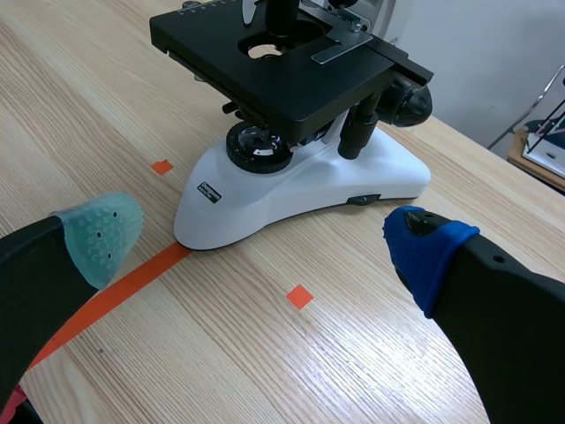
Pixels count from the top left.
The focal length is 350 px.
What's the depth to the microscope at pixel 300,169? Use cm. roughly 33.8 cm
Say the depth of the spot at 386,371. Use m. roughly 0.303 m
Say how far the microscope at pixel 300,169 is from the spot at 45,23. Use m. roughly 0.500 m
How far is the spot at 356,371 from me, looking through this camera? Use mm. roughly 298 mm
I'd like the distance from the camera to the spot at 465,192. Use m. roughly 0.464 m
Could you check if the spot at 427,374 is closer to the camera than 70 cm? yes
